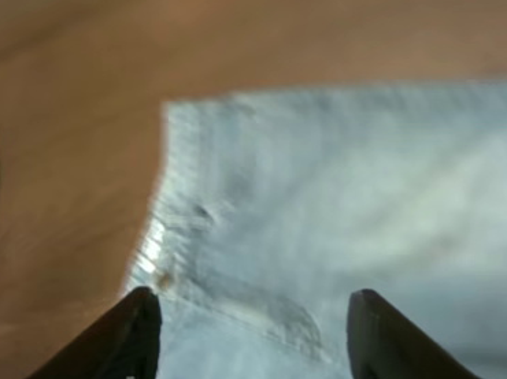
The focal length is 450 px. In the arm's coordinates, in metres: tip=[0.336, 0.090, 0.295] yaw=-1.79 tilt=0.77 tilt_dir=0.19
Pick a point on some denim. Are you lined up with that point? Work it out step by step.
Denim: pixel (485, 199)
Spot straight below the gripper: (388, 280)
Offset right in the picture ~ 0.081 m
Offset up in the picture ~ 0.064 m
Picture right, in the arm's axes = (cos(yaw), sin(yaw)) = (cos(-1.79), sin(-1.79)) = (-0.217, -0.976)
Picture up, in the arm's axes = (-sin(yaw), cos(yaw)) = (0.976, -0.217)
Move = offset right * picture right + offset up * picture up = 0.081 * (-0.217, -0.976) + 0.064 * (0.976, -0.217) = (0.045, -0.093) m
Goal = tip + move = (0.336, 0.090) + (0.045, -0.093) = (0.381, -0.003) m
Distance to move = sqrt(0.045**2 + (-0.093)**2) = 0.103 m
Lined up (within 0.02 m)? 0.103 >= 0.02, so no
